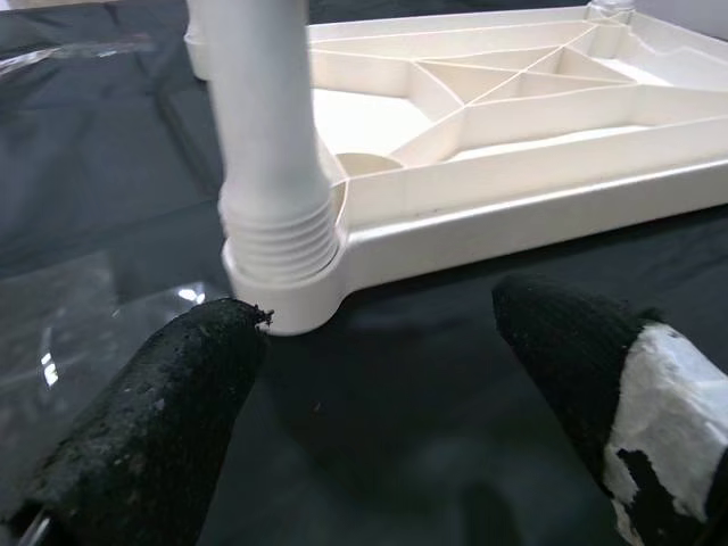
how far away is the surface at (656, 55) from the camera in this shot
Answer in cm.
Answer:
Close to 43 cm.
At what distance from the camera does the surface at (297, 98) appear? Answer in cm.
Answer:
Depth: 14 cm.
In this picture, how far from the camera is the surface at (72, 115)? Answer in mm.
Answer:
About 365 mm from the camera.
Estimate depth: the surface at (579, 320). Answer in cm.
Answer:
Roughly 8 cm from the viewpoint.
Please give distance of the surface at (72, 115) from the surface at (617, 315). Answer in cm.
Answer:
Around 42 cm.
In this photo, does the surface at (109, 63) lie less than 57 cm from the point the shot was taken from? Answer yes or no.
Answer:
Yes.
